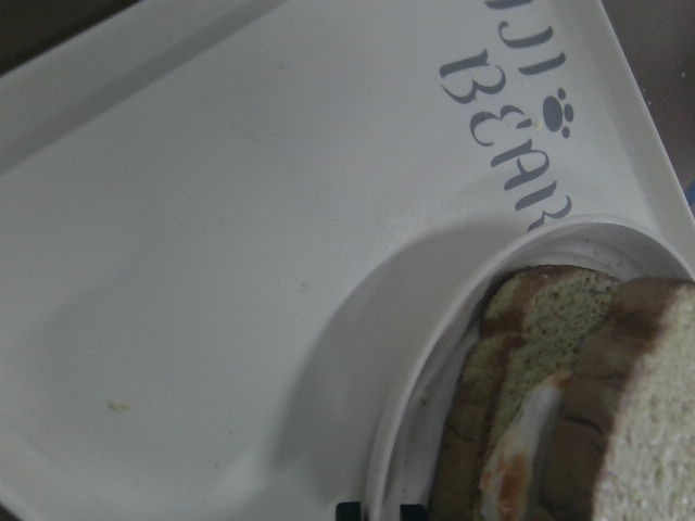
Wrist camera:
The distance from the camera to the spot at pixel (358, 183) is 171 millimetres.
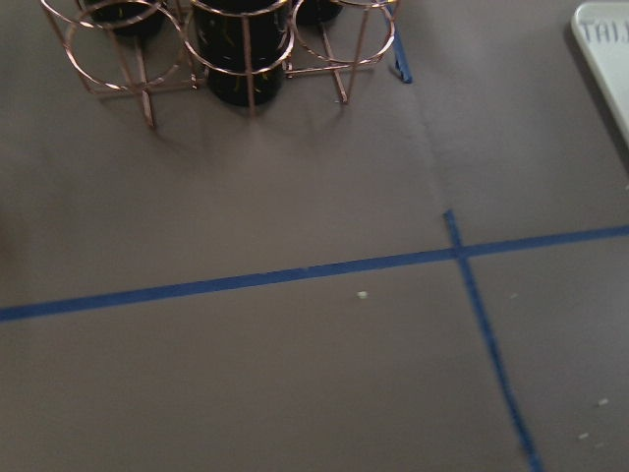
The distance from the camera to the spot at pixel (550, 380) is 366 millimetres.
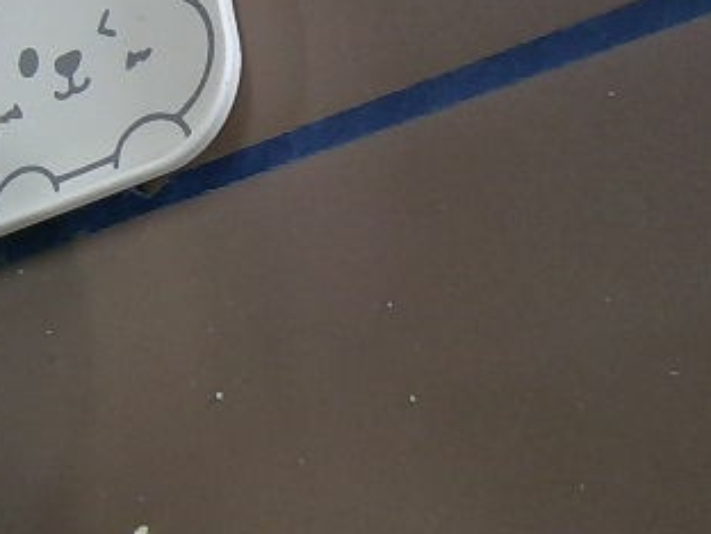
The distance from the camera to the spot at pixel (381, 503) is 298 millimetres.
